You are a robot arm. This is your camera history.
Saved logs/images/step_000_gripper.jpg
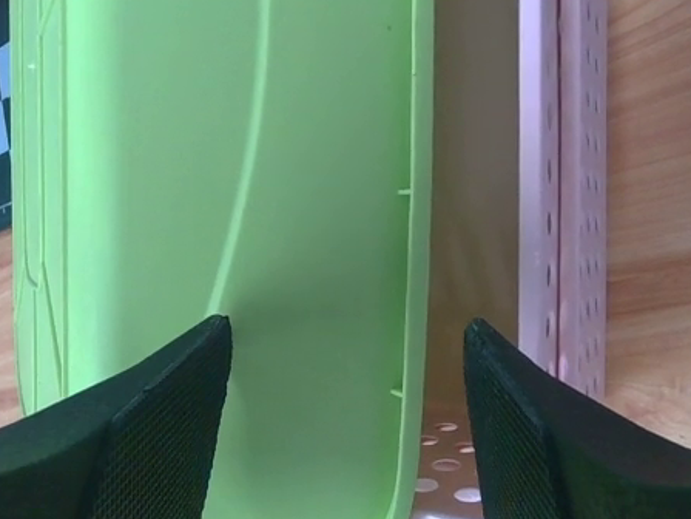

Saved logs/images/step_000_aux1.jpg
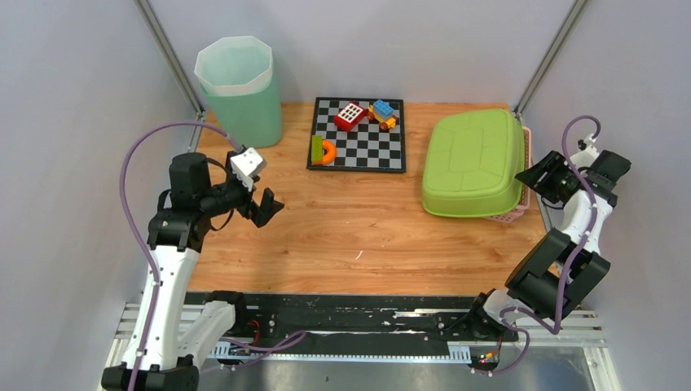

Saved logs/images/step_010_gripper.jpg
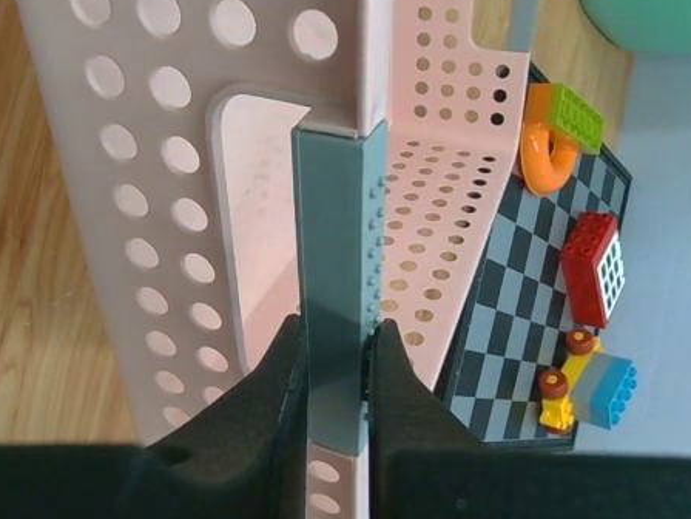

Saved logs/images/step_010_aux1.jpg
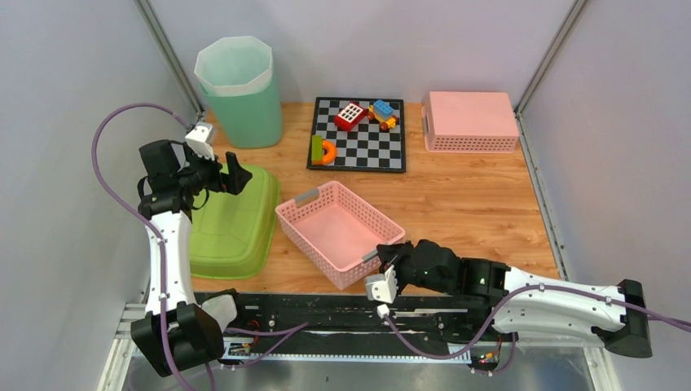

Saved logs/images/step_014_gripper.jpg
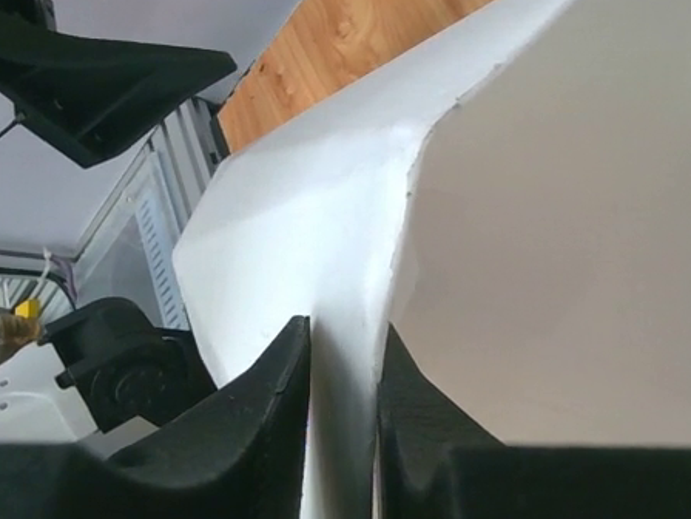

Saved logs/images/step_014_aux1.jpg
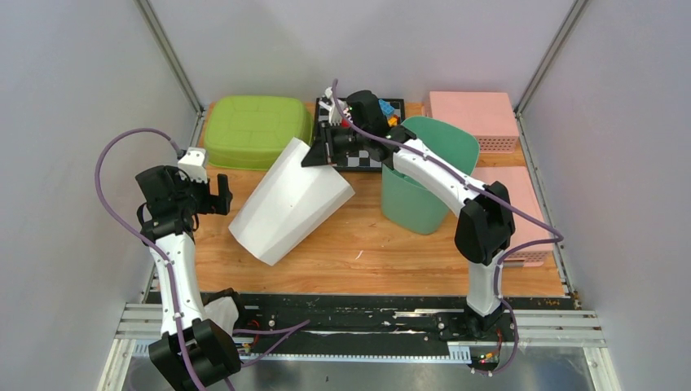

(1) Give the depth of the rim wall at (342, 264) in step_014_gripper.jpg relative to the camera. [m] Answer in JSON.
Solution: {"answer_m": 0.139}
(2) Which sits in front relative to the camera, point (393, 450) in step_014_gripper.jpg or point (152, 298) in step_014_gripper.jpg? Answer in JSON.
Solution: {"answer": "point (393, 450) in step_014_gripper.jpg"}
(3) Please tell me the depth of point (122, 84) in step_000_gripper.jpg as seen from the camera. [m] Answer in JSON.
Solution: {"answer_m": 0.144}
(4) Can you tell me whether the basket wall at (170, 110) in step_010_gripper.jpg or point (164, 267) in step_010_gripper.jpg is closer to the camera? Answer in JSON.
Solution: {"answer": "basket wall at (170, 110) in step_010_gripper.jpg"}
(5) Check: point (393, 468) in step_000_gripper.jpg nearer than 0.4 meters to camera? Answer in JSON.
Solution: {"answer": true}
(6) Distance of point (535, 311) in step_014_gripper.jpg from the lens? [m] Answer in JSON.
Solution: {"answer_m": 0.200}
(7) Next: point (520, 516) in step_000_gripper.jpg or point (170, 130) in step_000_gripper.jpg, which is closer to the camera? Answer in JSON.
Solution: {"answer": "point (520, 516) in step_000_gripper.jpg"}
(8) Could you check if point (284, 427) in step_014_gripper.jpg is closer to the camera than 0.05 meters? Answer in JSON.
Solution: {"answer": false}
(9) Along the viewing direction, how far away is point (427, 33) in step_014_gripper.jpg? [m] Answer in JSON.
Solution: {"answer_m": 0.463}
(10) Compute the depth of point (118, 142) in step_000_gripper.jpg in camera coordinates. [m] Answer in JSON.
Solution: {"answer_m": 0.145}
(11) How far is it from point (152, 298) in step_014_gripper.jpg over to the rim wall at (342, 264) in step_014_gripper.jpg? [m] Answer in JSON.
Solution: {"answer_m": 0.591}
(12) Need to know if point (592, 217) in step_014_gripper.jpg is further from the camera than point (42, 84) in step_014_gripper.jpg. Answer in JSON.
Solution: {"answer": false}
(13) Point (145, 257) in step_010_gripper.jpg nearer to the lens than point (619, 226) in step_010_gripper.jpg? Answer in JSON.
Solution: {"answer": true}
